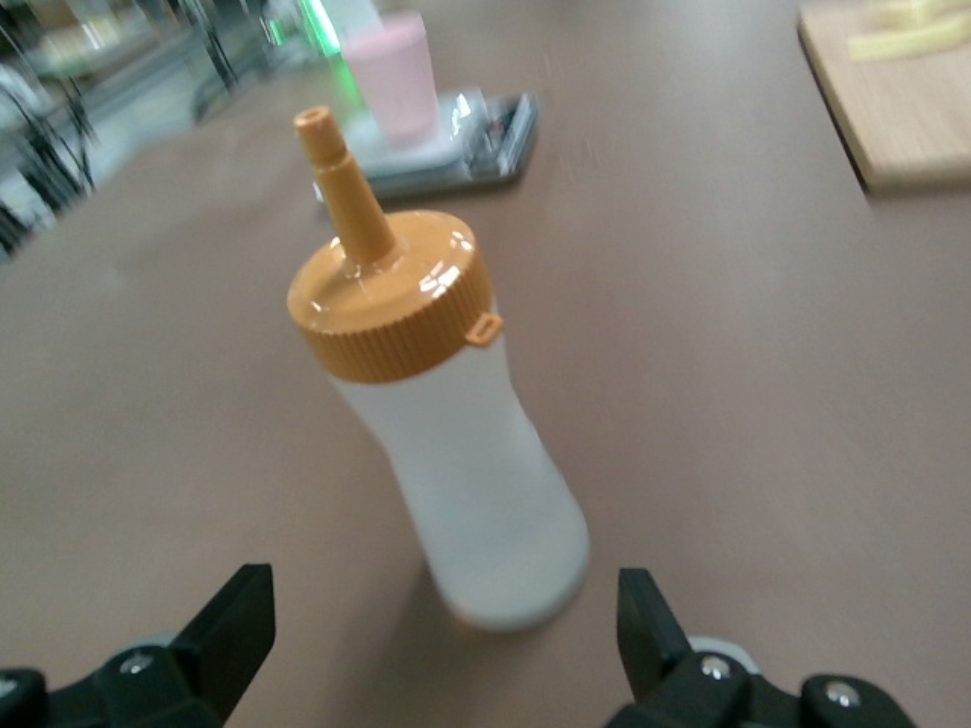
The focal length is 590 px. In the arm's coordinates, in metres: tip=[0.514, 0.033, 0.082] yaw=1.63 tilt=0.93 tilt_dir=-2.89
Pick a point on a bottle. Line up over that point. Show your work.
Bottle: at (392, 307)
Spot straight below the gripper: (520, 679)
Error right in the picture: about 0.007 m (measured in the arm's xy plane; from this camera angle, the point appears left of the landing spot)
Error up in the picture: about 0.035 m
Picture right, in the arm's axes = (cos(yaw), sin(yaw)) = (cos(1.63), sin(1.63)) = (-0.059, 0.998)
Picture up, in the arm's axes = (-sin(yaw), cos(yaw)) = (-0.998, -0.059)
Move = error right * picture right + error up * picture up = 0.007 * (-0.059, 0.998) + 0.035 * (-0.998, -0.059) = (-0.035, 0.005) m
Target = tip + move = (0.514, 0.033) + (-0.035, 0.005) = (0.479, 0.038) m
Length of the move = sqrt((-0.035)^2 + 0.005^2) = 0.035 m
Lined up before moving (within 0.02 m)? 0.035 >= 0.02, so no
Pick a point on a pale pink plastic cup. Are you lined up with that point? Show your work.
Pale pink plastic cup: at (389, 59)
Spot straight below the gripper: (520, 679)
Error right in the picture: about -0.061 m
Error up in the picture: about 0.443 m
Picture right, in the arm's axes = (cos(yaw), sin(yaw)) = (cos(1.63), sin(1.63)) = (-0.059, 0.998)
Picture up, in the arm's axes = (-sin(yaw), cos(yaw)) = (-0.998, -0.059)
Move = error right * picture right + error up * picture up = -0.061 * (-0.059, 0.998) + 0.443 * (-0.998, -0.059) = (-0.439, -0.087) m
Target = tip + move = (0.514, 0.033) + (-0.439, -0.087) = (0.075, -0.054) m
Length of the move = sqrt((-0.439)^2 + (-0.087)^2) = 0.448 m
Lined up (within 0.02 m)? 0.448 >= 0.02, so no
